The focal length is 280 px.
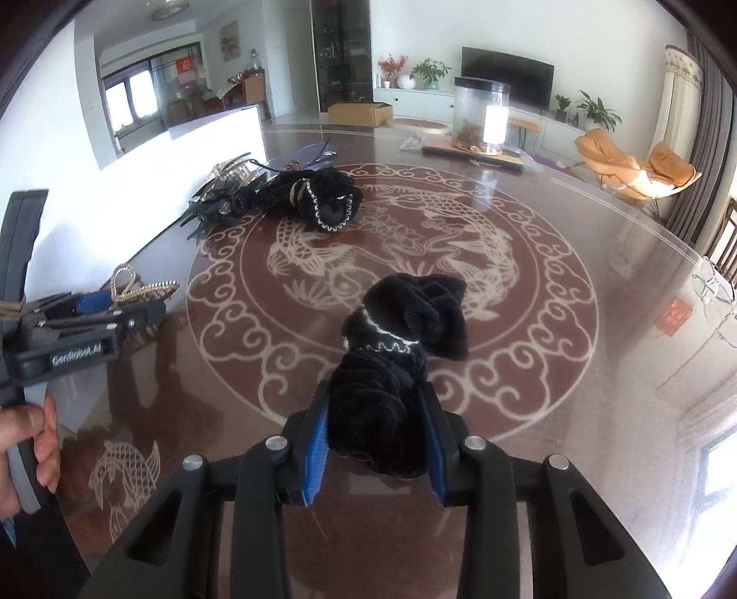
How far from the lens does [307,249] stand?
0.718 ft

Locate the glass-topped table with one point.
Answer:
(552,368)

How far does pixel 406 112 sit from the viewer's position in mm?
2311

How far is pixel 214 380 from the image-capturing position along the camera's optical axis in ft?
0.476

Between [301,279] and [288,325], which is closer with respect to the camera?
[288,325]

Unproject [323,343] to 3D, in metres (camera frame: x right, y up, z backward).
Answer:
(-0.029, -0.015, -0.161)

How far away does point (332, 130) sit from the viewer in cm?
49.3

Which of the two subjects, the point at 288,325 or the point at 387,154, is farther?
the point at 387,154

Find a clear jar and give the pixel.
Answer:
(482, 115)

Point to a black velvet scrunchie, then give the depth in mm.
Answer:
[406,314], 131 mm

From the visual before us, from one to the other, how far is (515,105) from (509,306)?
8.954ft

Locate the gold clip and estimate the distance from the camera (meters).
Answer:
[147, 291], 0.165 meters

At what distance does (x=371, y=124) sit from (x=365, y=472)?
9.555ft

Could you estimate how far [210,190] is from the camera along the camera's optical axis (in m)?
0.257

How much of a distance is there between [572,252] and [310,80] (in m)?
4.578

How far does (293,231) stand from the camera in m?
0.237

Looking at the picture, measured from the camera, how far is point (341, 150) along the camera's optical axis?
0.387 meters

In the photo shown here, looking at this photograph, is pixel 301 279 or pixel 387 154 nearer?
pixel 301 279

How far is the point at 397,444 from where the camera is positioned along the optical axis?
0.100 m

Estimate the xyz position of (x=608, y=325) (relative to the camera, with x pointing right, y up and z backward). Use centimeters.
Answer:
(17.7, -0.6, -16.0)

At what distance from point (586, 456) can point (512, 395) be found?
59 mm
